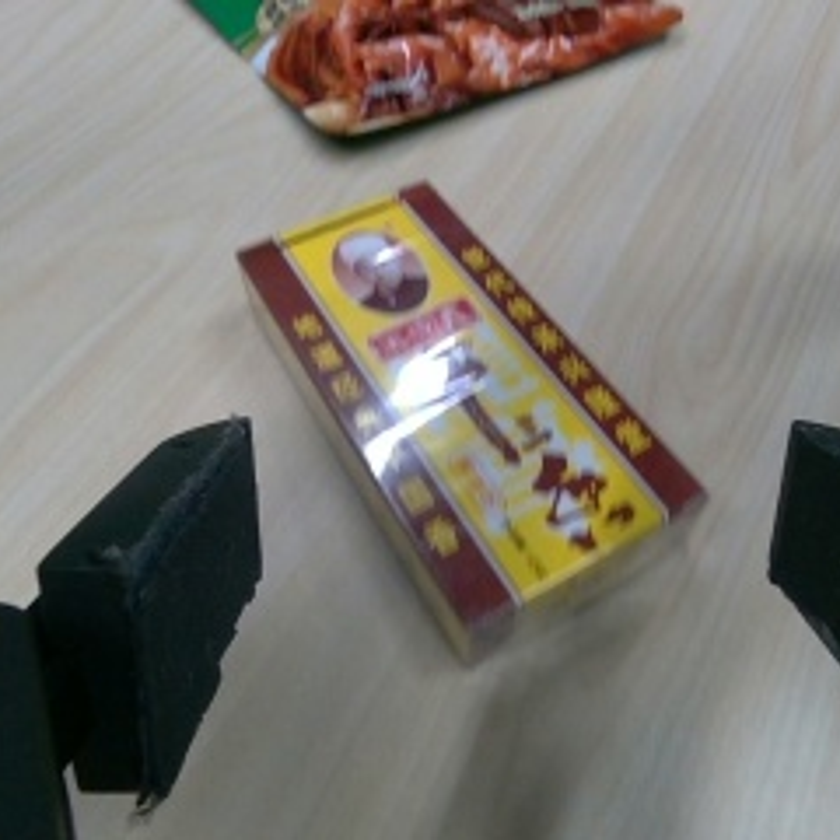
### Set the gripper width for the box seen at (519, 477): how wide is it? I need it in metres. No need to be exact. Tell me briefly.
The box seen at (519, 477): about 0.06m.

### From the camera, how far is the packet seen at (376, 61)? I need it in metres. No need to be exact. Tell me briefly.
0.28m, roughly.

